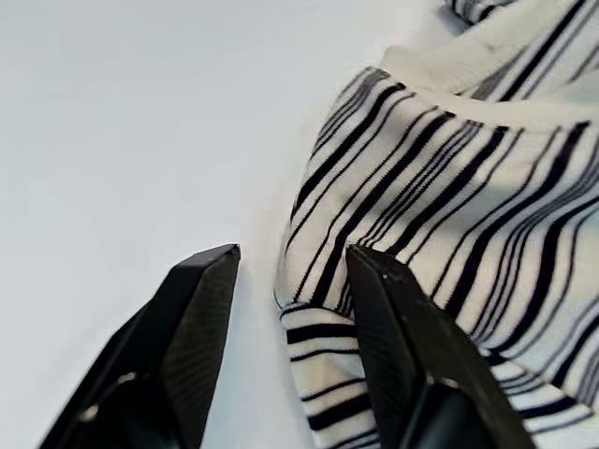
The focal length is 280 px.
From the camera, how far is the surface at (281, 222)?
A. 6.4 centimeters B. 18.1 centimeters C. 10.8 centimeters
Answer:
C. 10.8 centimeters
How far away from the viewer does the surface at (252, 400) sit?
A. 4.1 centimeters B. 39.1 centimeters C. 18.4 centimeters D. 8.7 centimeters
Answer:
D. 8.7 centimeters
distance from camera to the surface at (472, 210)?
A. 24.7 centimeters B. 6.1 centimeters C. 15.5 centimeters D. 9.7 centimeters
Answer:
D. 9.7 centimeters
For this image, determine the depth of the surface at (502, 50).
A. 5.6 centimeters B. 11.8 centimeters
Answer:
B. 11.8 centimeters
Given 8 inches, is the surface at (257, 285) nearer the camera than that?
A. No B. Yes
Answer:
B. Yes
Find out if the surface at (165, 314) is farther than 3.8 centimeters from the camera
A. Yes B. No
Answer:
A. Yes
